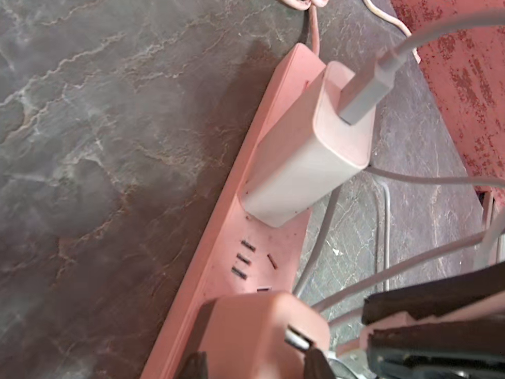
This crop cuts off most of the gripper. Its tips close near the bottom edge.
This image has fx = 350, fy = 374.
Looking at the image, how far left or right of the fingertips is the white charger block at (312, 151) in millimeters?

right by 22 millimeters

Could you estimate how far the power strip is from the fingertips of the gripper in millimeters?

63 millimeters

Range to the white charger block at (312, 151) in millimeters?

134 millimeters

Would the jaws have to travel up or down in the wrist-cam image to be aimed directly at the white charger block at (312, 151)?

up

